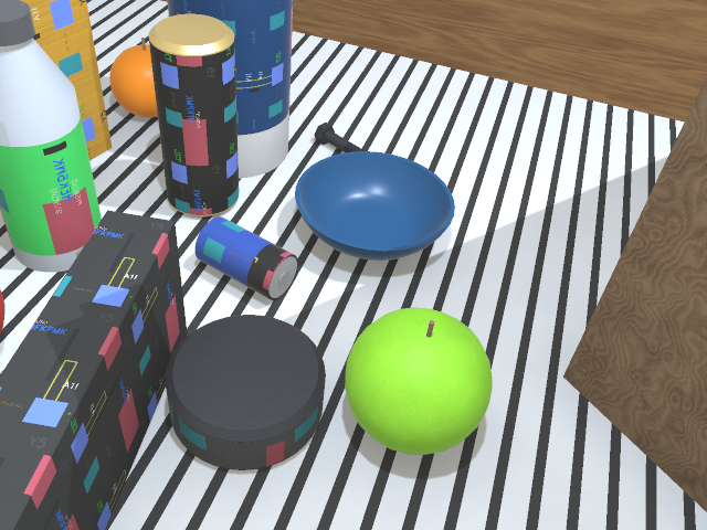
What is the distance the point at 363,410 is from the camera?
0.352m

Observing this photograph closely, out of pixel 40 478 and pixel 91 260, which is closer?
pixel 40 478

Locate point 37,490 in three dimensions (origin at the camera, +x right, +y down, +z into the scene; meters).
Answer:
(-0.116, 0.083, 0.255)

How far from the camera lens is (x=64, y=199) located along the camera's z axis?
42.6cm

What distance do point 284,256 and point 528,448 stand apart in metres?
0.186

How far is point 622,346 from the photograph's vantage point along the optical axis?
383mm

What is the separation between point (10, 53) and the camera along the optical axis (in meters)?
0.371

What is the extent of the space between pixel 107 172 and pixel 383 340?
300mm

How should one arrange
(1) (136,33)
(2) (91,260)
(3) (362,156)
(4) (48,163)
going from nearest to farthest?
(2) (91,260) → (4) (48,163) → (3) (362,156) → (1) (136,33)

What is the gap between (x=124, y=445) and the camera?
0.344 metres

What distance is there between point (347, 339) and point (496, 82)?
15.13 inches

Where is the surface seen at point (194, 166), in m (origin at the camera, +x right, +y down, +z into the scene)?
(-0.108, -0.068, 0.477)

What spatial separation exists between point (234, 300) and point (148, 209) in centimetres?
11.4

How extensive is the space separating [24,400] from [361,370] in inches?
6.08

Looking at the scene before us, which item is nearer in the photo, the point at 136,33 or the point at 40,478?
the point at 40,478

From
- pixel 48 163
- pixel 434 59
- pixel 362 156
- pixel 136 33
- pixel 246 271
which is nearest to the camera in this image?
pixel 48 163

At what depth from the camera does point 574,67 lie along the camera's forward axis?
0.792 m

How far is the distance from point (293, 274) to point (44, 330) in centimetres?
18.4

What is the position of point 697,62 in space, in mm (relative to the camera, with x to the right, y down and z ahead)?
(369, -218, 748)

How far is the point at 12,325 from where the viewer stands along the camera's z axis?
1.389ft

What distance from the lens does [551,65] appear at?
0.799m

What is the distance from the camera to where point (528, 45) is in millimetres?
792
